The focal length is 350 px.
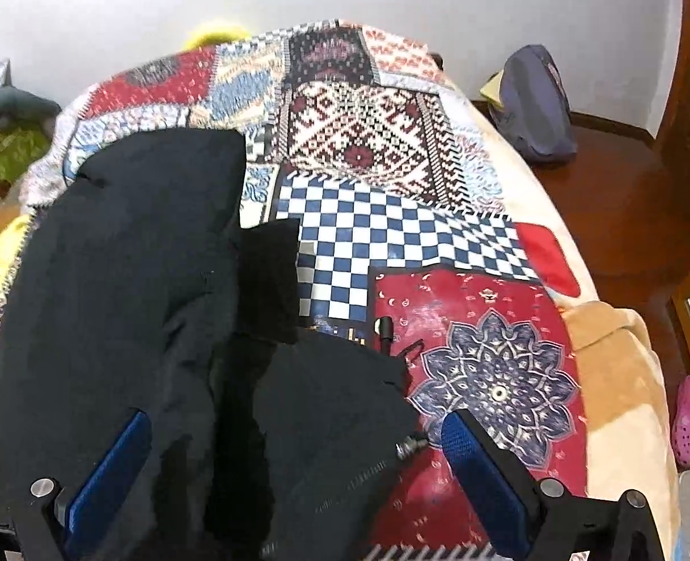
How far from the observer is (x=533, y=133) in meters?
1.070

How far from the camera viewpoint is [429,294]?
0.879 ft

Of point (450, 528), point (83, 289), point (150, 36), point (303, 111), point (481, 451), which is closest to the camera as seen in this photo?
point (481, 451)

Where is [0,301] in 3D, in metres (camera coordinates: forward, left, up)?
(0.350, 0.534, -0.016)

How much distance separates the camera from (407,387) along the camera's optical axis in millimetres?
233

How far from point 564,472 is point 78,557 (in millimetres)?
251

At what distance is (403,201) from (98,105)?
0.577 m

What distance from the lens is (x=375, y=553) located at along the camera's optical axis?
0.536 ft

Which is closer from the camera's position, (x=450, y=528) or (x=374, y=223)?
(x=450, y=528)

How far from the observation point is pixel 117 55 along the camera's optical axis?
3.338 feet

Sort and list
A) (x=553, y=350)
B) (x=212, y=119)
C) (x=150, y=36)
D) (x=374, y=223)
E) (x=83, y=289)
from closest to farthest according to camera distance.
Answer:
(x=83, y=289), (x=553, y=350), (x=374, y=223), (x=212, y=119), (x=150, y=36)

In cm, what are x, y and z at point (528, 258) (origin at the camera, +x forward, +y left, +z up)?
(31.8, -18.5, 2.6)

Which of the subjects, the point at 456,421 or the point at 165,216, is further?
the point at 165,216

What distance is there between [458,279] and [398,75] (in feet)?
1.175

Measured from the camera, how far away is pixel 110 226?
151mm

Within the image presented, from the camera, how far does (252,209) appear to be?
1.034 ft

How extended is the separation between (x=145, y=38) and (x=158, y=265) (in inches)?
57.52

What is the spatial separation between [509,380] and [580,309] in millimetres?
96

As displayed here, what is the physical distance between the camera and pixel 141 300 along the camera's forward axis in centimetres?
14.4

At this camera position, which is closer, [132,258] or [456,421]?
[456,421]

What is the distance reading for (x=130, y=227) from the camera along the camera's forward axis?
0.152m

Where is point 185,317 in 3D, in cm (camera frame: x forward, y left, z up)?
(14.7, 7.2, -1.6)

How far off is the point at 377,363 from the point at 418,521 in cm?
10.5
